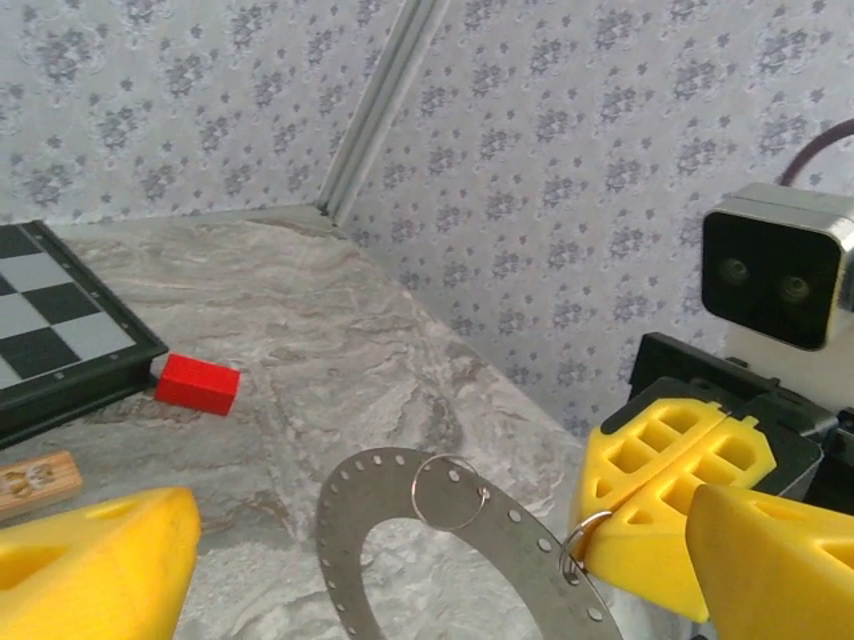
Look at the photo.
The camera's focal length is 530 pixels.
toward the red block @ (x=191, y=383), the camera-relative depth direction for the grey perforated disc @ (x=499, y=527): farther
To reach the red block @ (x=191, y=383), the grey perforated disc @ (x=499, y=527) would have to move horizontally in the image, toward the left.
